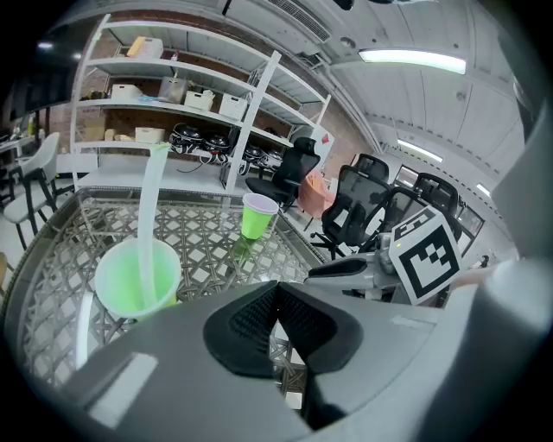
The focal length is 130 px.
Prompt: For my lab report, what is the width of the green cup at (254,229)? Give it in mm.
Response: I'd say 56 mm.

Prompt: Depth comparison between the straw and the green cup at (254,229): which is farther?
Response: Looks like the green cup.

